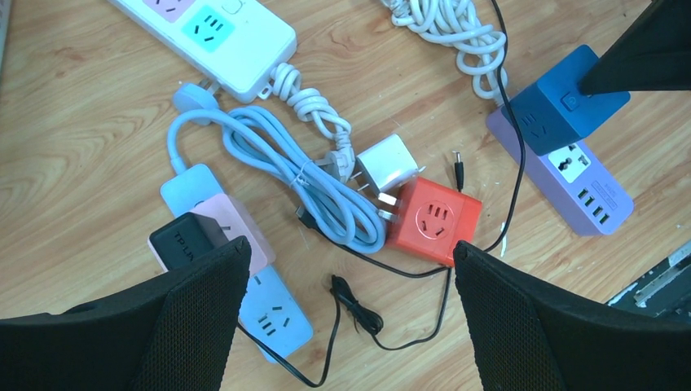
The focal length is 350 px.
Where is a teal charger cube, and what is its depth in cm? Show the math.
Position in the image: (560, 114)
Edge pixels: (544, 75), (590, 133)
Span in pixels = √((590 - 544)² + (133 - 75)²) = 74 px
Real span ≈ 5.8 cm
Depth = focal length · real span / span in pixels = 350 · 5.8 / 74 = 27.4 cm
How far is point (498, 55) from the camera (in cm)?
33.4
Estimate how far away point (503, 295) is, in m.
0.097
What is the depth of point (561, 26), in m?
0.386
